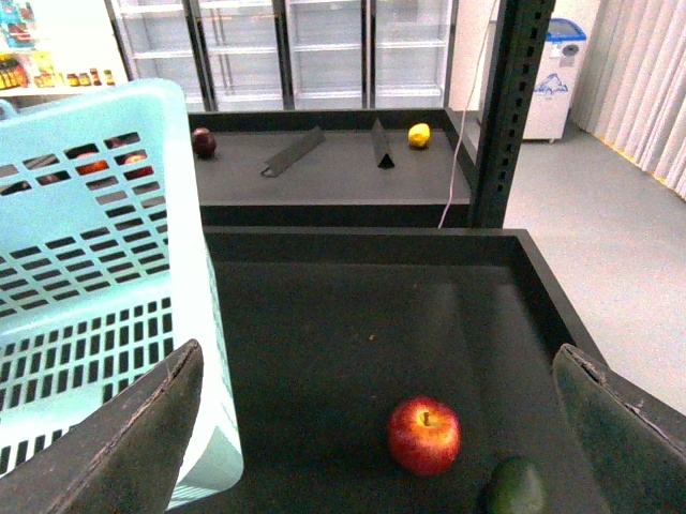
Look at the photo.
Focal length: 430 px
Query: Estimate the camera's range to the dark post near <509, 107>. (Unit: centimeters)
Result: 68.9 centimeters
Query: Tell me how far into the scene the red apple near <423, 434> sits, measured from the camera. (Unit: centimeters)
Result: 46.6 centimeters
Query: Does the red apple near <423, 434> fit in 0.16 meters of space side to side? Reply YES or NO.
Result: YES
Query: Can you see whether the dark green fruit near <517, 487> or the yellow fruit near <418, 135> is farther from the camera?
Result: the yellow fruit
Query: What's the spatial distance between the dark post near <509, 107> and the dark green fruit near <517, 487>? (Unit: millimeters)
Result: 555 millimeters
